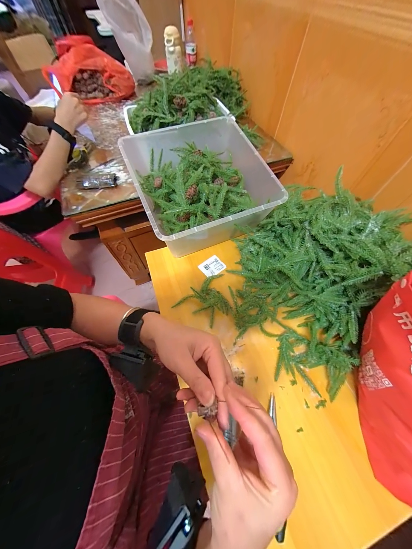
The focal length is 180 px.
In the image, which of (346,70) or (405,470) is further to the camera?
(346,70)

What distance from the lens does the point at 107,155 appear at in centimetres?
66.8

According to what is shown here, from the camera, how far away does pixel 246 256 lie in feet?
1.356

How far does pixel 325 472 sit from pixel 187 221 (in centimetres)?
52.1

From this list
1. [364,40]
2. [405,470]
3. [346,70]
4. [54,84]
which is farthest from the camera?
[54,84]

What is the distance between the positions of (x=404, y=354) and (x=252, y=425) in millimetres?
229

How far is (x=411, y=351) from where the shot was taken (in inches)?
8.85

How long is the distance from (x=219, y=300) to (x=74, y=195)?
0.561 metres

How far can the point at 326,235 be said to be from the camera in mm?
331

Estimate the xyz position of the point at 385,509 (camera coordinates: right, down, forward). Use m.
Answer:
(0.266, 0.348, 0.266)

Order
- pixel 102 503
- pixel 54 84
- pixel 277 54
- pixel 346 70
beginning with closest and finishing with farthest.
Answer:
pixel 102 503 → pixel 346 70 → pixel 54 84 → pixel 277 54

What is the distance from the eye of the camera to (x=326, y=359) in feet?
1.117

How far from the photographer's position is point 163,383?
41.3 cm

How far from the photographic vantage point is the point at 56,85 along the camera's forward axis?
86.4 cm

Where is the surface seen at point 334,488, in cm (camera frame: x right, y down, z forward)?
(19.5, 32.7, 27.4)

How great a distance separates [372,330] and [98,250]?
1296 millimetres

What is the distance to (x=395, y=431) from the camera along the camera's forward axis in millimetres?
248

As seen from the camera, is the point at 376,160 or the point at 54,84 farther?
the point at 54,84

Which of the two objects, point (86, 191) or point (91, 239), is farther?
point (91, 239)

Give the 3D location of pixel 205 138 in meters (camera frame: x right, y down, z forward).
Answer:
(-0.002, -0.421, 0.556)

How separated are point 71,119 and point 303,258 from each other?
2.680 ft

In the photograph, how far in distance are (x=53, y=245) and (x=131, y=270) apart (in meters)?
0.389

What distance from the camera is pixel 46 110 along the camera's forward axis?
732 millimetres
